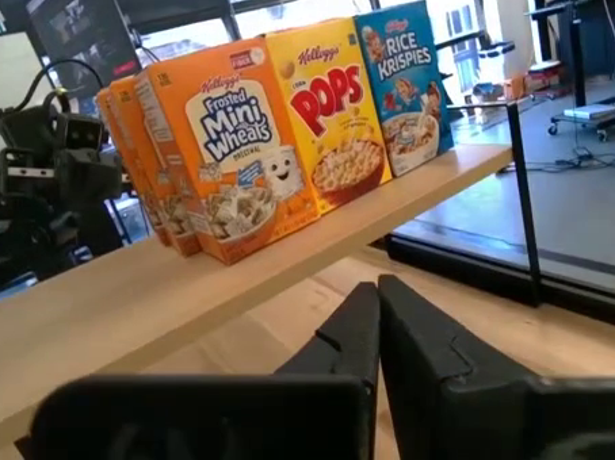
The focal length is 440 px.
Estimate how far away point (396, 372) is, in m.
0.081
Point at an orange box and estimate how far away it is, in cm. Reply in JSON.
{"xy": [209, 92], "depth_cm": 25.2}
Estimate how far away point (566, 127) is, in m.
4.084
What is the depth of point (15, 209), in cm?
60.0
